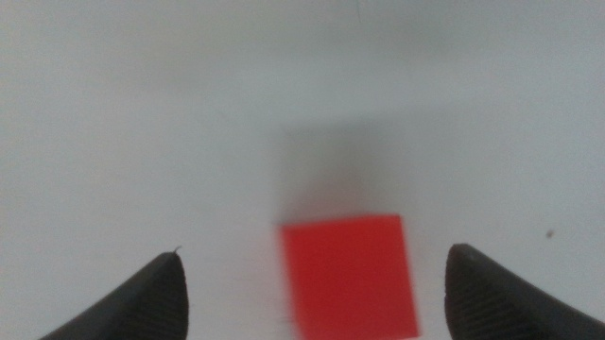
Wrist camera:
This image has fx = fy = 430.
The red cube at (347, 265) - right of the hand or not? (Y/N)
Y
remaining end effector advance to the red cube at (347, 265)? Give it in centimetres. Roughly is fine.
5
